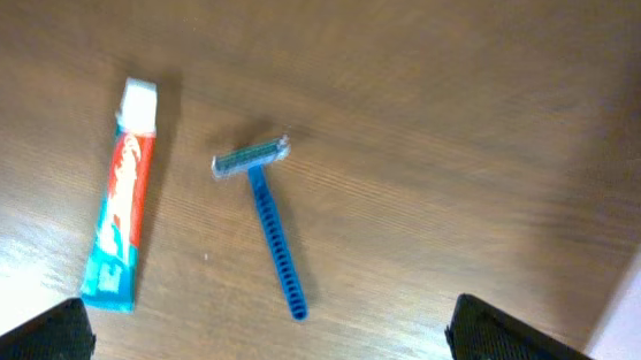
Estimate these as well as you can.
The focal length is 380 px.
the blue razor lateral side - Left.
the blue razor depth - 0.216 meters.
